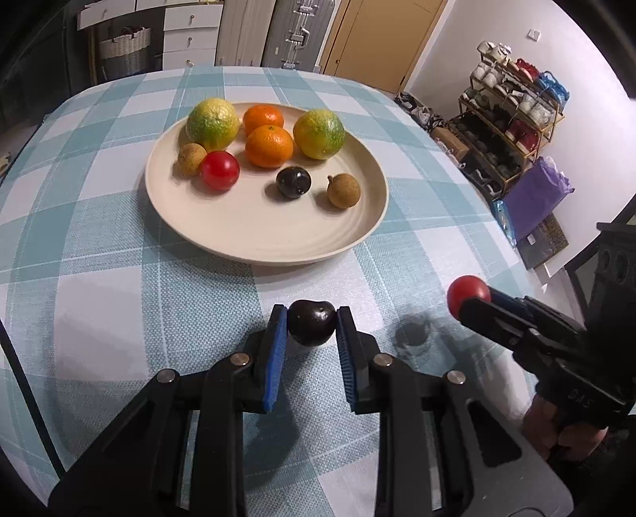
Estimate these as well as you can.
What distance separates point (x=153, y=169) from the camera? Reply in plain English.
Its depth is about 165 mm.

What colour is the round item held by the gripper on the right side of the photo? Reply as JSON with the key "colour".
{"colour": "red"}

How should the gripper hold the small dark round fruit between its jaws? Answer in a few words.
Gently, without squeezing hard

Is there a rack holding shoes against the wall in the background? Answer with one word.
Yes

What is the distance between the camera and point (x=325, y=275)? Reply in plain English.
About 185 mm from the camera.

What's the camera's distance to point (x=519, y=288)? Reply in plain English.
254 mm.

